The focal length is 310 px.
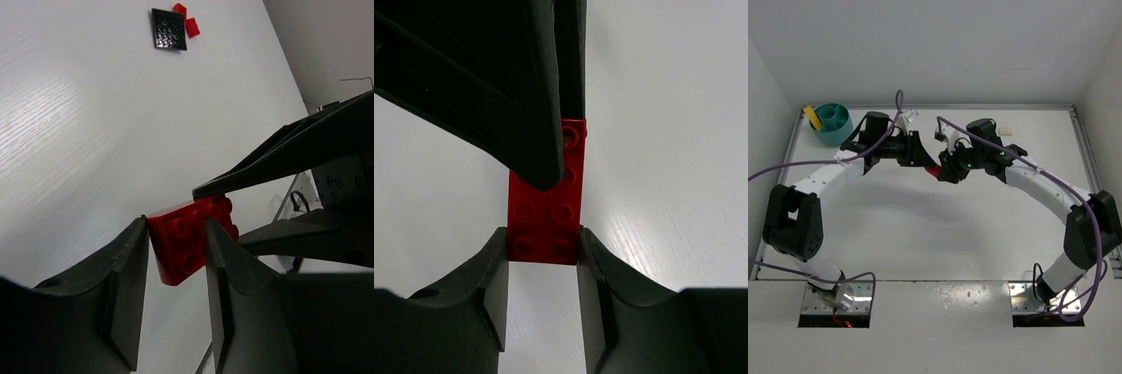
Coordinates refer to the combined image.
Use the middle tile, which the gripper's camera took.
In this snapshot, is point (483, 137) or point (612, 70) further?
point (612, 70)

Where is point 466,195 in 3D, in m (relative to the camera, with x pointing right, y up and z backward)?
(-0.104, -0.010, -0.332)

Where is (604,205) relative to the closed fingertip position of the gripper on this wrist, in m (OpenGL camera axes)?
(0.052, 0.005, -0.168)

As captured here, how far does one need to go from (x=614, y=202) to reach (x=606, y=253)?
0.210 m

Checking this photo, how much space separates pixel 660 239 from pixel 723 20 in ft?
0.774

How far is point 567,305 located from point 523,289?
48 millimetres

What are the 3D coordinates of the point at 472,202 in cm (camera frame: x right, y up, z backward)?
(-9.6, -1.7, -33.0)

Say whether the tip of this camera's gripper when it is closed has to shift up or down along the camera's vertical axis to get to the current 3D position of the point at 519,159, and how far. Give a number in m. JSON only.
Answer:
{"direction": "up", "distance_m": 0.034}

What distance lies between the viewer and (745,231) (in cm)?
30.1

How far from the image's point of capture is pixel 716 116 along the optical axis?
1.029 feet

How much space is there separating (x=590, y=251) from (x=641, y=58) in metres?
0.279

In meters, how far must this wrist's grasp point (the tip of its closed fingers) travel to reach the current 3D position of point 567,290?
0.183

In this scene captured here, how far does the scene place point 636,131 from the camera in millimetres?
320

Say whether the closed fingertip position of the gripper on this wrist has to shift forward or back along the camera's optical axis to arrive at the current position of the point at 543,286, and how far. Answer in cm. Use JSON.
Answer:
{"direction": "forward", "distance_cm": 16.6}

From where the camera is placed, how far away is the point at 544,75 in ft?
0.287

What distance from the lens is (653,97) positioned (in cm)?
32.2

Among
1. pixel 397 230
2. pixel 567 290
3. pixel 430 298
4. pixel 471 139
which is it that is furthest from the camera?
pixel 397 230

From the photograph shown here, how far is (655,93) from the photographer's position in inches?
12.67

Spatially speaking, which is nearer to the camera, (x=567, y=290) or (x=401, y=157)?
(x=567, y=290)

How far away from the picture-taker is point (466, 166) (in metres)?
0.335

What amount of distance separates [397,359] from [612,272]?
0.063 metres

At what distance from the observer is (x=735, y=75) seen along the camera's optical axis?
31.6 centimetres

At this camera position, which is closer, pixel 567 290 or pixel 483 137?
pixel 483 137

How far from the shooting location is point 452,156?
1.108 feet

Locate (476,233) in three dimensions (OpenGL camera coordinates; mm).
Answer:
(-91, -50, -327)

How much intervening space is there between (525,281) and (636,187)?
0.150 m

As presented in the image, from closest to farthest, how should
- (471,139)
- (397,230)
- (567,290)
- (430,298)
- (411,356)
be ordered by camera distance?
(411,356), (430,298), (471,139), (567,290), (397,230)
